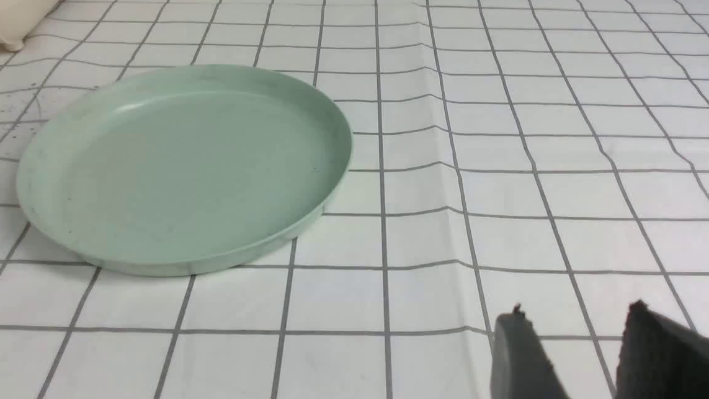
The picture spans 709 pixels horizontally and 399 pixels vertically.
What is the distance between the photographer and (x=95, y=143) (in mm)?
349

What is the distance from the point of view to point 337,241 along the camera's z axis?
0.294 meters

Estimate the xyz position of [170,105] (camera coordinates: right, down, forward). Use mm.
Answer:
(-124, -63, 383)

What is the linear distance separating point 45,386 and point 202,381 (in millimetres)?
65

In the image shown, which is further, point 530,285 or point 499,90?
point 499,90

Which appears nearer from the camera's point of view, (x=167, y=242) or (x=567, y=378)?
(x=567, y=378)

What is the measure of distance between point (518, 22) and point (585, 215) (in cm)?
24.7

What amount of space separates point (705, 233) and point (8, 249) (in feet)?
1.187

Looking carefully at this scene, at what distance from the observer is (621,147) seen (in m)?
0.354

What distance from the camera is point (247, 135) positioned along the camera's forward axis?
35.9cm

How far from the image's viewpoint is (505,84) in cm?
41.4

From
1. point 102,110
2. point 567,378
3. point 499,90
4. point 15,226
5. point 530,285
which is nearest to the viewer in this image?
point 567,378

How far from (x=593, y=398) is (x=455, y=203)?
0.412 feet

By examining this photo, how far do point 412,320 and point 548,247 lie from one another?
8.6 cm

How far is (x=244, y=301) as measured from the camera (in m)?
0.264

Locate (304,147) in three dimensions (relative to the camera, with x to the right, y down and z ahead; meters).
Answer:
(-0.031, -0.032, 0.350)

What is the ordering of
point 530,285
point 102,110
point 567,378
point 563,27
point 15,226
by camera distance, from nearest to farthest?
point 567,378, point 530,285, point 15,226, point 102,110, point 563,27

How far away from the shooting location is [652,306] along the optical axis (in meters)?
0.260

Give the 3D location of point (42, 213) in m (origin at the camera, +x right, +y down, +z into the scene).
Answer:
(-0.162, 0.007, 0.294)

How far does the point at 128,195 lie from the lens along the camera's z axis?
1.034ft

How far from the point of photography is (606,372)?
0.234 meters

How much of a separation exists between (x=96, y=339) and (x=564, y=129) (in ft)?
0.981

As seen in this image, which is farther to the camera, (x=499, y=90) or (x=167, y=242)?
(x=499, y=90)
